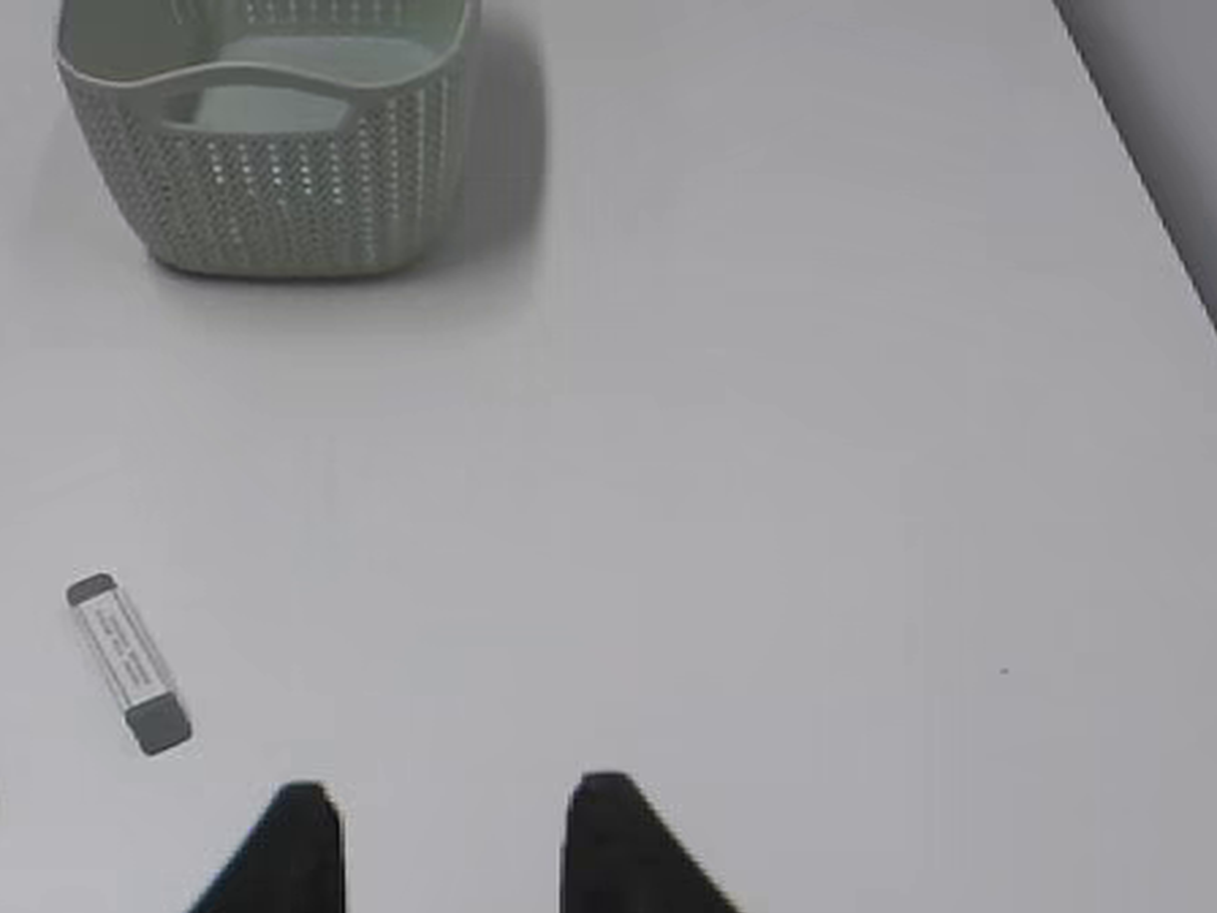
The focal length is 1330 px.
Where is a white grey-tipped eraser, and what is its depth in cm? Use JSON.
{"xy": [134, 672], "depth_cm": 39.4}
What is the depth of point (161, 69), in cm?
55.1
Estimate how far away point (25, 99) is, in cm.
59.0
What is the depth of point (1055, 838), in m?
0.364
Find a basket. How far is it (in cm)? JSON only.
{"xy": [275, 137], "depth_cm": 45.8}
